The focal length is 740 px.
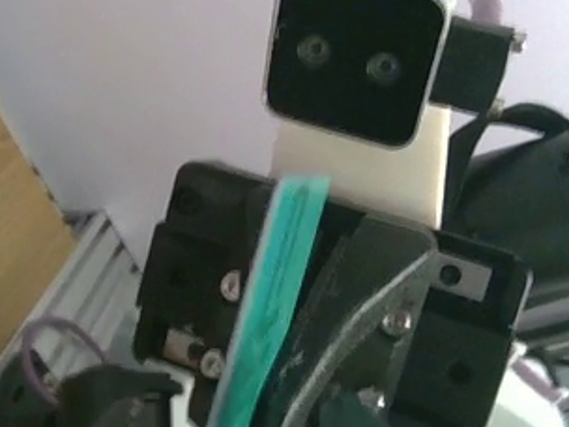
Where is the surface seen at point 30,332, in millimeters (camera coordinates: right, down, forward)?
(-207, 96, 588)

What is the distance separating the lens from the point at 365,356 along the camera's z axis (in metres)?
0.173

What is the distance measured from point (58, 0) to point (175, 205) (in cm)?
50.1

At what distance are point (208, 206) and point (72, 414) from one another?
0.298 m

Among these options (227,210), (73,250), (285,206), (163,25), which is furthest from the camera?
(73,250)

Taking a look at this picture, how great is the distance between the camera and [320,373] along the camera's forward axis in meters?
0.135

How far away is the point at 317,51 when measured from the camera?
0.602 ft

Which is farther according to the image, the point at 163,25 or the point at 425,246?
the point at 163,25

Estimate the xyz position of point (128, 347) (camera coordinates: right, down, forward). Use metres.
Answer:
(-0.157, 0.133, 0.734)

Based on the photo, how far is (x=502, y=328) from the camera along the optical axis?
0.652 feet

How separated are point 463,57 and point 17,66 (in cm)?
57.8

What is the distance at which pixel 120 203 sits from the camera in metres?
0.732

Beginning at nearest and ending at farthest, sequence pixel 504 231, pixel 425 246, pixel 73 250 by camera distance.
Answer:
pixel 425 246, pixel 504 231, pixel 73 250

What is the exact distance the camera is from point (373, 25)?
0.176 m

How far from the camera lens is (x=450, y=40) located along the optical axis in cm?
17.9

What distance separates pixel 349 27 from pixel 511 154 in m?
0.114

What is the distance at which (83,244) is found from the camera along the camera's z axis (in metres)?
0.708

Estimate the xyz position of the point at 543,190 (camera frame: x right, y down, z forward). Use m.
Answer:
(0.088, -0.008, 0.258)

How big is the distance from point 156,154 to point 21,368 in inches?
9.39

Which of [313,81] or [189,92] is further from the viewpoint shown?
[189,92]

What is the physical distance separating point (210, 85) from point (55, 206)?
19.0 centimetres

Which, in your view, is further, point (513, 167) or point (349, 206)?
point (513, 167)

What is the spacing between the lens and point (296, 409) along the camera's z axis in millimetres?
129
